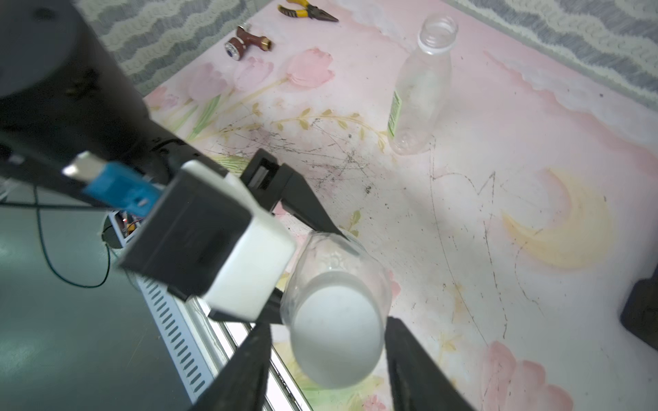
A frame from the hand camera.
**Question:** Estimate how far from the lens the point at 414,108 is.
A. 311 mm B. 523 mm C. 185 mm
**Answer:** A

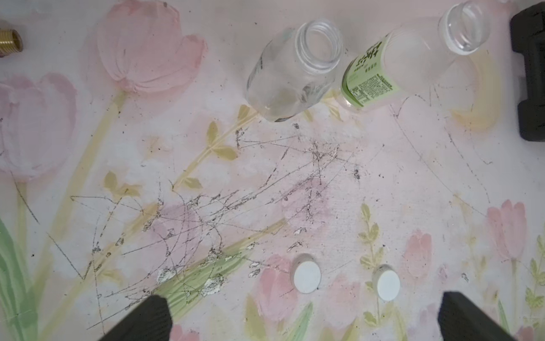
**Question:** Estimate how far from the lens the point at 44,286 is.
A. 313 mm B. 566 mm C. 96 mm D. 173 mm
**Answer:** A

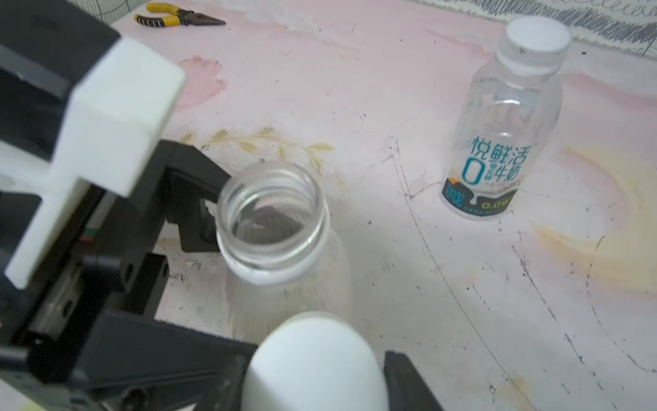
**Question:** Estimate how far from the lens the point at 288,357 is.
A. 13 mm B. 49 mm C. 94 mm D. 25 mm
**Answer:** C

